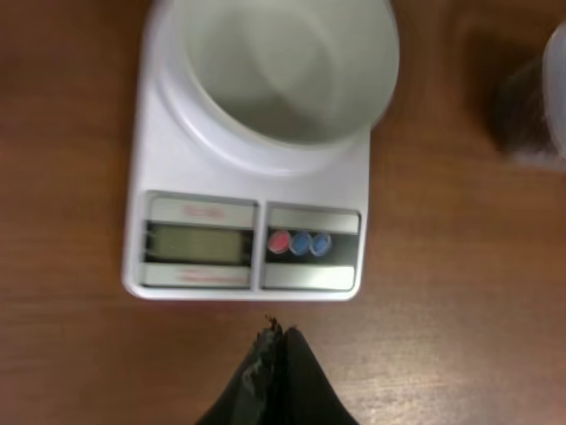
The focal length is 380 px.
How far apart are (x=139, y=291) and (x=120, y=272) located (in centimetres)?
2.1

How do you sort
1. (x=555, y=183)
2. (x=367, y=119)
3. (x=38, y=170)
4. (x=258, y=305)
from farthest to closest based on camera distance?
(x=555, y=183), (x=258, y=305), (x=38, y=170), (x=367, y=119)

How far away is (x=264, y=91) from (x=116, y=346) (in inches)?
6.84

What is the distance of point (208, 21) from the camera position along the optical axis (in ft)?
0.700

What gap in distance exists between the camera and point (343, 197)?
25.9 centimetres

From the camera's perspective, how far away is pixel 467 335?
31.0 centimetres

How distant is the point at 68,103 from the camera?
0.228 meters

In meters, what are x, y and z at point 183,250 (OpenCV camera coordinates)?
(-0.058, 0.022, 0.225)

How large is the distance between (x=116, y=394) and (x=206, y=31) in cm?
21.4

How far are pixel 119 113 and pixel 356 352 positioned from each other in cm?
22.7

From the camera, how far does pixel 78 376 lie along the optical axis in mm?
217

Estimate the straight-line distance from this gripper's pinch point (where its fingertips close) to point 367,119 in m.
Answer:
0.138

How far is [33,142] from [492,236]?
1.144 ft

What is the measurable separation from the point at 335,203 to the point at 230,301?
0.094 meters

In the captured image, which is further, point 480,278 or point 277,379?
point 480,278

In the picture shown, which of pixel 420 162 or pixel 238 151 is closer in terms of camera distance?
pixel 238 151

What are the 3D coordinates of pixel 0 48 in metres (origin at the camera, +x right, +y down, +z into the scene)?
(-0.162, -0.094, 0.219)

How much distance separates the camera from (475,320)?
0.314 metres

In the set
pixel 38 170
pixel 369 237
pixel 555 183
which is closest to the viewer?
pixel 38 170

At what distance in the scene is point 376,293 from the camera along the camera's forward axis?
0.935ft

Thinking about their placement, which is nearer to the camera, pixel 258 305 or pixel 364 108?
pixel 364 108

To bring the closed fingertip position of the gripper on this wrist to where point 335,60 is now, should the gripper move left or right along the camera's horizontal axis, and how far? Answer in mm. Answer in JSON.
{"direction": "right", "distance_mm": 33}

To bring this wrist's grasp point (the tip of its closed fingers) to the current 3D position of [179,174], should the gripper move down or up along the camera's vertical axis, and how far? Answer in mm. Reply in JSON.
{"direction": "up", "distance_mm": 56}

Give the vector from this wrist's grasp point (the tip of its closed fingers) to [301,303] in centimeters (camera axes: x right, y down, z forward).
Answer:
(1.2, 2.9, 17.0)

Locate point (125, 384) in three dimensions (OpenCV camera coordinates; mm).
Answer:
(-93, 101, 225)

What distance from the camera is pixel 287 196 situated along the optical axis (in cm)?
24.5

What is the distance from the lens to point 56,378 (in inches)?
8.41
